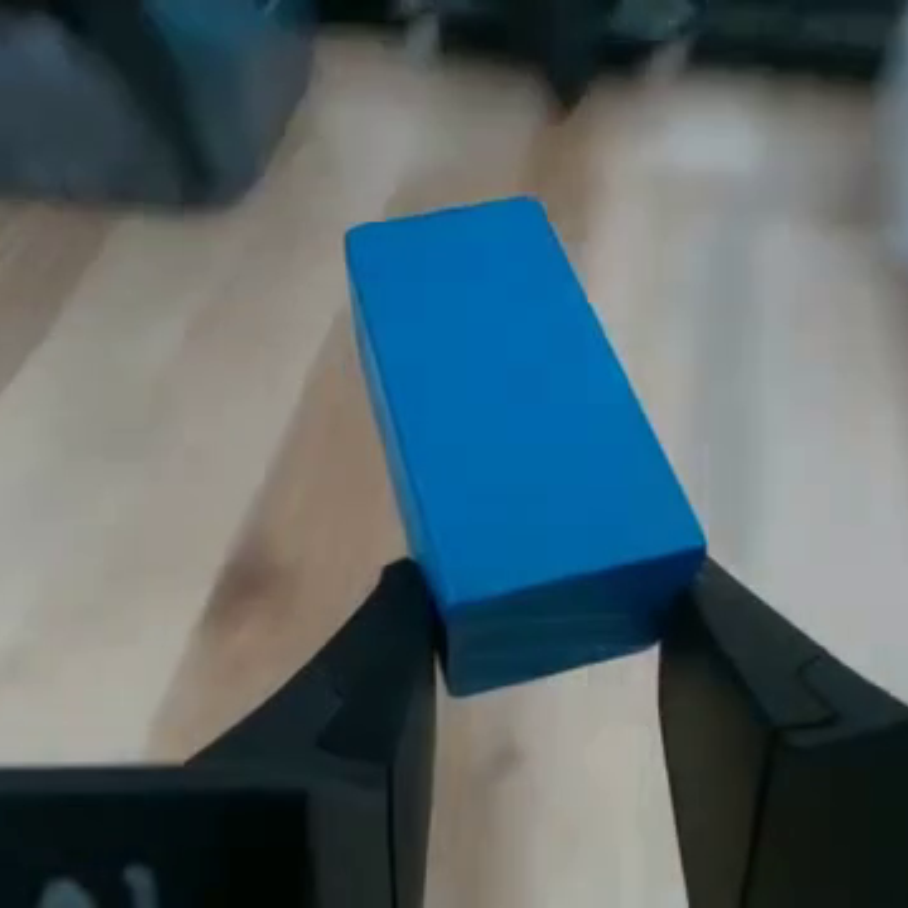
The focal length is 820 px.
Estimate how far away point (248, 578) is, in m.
0.197
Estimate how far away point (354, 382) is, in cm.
23.3
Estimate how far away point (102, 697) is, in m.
0.180
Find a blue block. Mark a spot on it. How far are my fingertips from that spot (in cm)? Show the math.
Where the fingertips would meet: pixel (517, 597), depth ≈ 10.9 cm
Blue block: pixel (558, 543), depth ≈ 9.1 cm
Forward = object depth - fingertip depth = 9.1 - 10.9 = -1.8 cm
Right of the fingertips ≈ 0.3 cm
Down from the fingertips ≈ -0.9 cm
Total distance = √(forward² + right² + down²) = √((-1.8)² + 0.3² + (-0.9)²) = 2.0 cm
